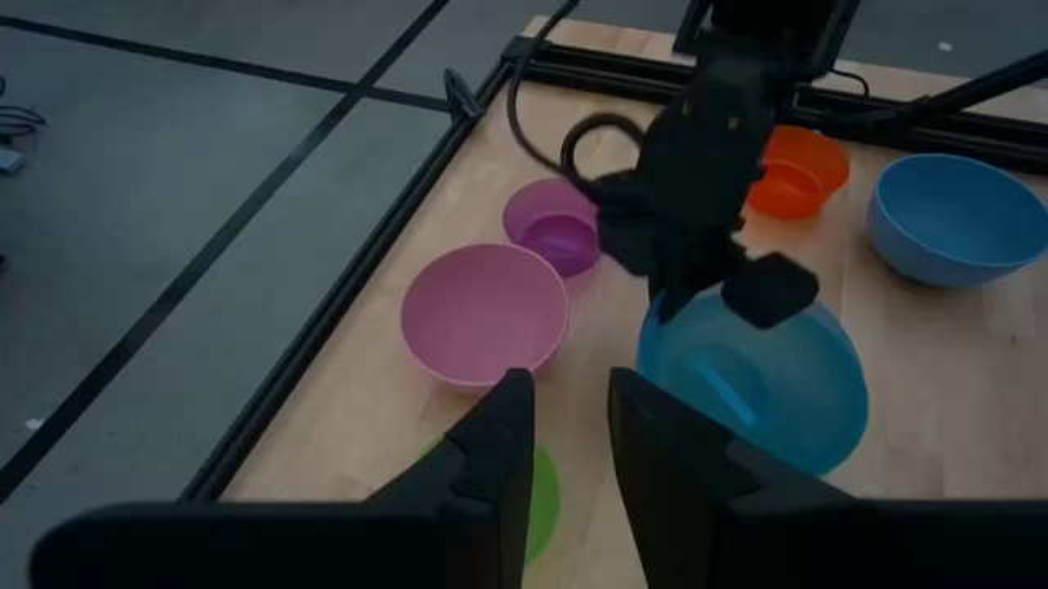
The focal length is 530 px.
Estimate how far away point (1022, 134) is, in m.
0.65
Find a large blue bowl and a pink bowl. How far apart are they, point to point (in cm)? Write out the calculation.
Large blue bowl: at (955, 220), depth ≈ 56.4 cm
Pink bowl: at (485, 300), depth ≈ 52.4 cm
Offset in the image plane ≈ 50.9 cm
Depth offset = 56.4 − 52.4 = 4.0 cm
Straight-line distance = √(offset in the image plane² + depth offset²) = √(50.9² + 4.0²) = 51.1 cm
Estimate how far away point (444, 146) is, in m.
0.68
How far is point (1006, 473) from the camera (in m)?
0.43
